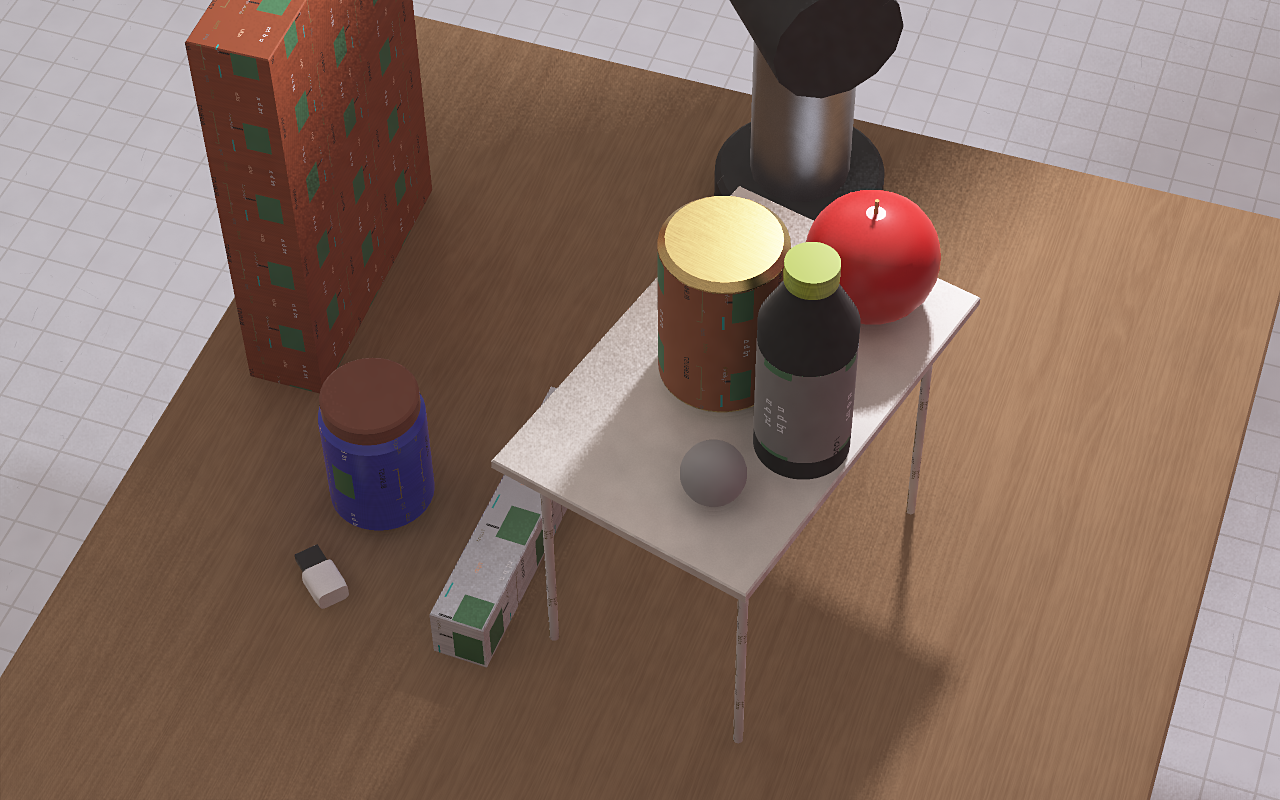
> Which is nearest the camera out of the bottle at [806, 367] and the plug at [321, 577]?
The bottle sits closer.
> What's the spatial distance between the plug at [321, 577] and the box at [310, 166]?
Just about 0.26 m.
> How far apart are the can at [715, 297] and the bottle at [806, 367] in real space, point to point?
Estimated: 0.07 m.
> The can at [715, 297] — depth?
The depth is 1.38 m.
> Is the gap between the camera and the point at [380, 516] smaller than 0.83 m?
Nope.
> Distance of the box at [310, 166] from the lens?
Close to 1.60 m.
